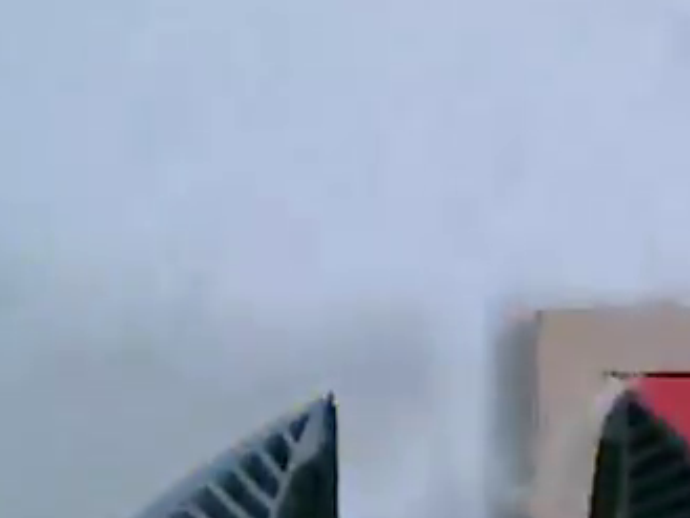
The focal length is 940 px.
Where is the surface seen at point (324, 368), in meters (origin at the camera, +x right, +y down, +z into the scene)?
(-0.003, 0.018, 0.155)

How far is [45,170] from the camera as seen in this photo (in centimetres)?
16.0

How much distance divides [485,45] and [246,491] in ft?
0.282

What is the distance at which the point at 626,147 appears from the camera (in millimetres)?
153

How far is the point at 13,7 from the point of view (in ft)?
0.534

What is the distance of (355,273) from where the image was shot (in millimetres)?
155

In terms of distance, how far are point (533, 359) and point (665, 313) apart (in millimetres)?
22

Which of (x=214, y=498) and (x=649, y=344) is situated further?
(x=649, y=344)

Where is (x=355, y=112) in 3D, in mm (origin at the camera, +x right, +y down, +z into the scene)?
(2, -24, 157)

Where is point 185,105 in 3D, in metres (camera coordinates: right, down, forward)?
(-0.026, -0.025, 0.159)

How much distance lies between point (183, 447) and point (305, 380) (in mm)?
23

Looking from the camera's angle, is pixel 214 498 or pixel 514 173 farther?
pixel 514 173

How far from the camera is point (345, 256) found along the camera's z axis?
156 mm

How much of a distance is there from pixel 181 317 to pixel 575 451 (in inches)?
2.62

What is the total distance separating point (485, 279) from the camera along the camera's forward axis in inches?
6.04

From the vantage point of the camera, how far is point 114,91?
16.0cm

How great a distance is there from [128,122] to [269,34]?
0.091 ft

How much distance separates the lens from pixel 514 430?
151 millimetres

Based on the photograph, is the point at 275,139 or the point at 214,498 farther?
the point at 275,139

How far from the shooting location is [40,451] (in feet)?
0.516

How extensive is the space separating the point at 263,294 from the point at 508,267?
0.040 meters
